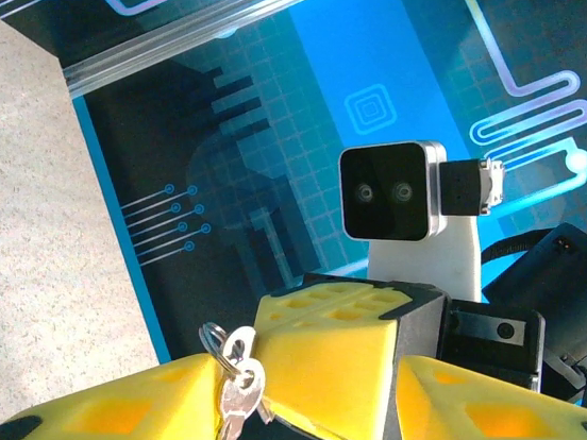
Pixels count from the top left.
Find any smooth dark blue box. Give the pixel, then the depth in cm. I don't see any smooth dark blue box in this image.
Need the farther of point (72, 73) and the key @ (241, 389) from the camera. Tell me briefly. Point (72, 73).
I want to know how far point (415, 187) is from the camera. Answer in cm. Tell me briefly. Around 16.7 cm.
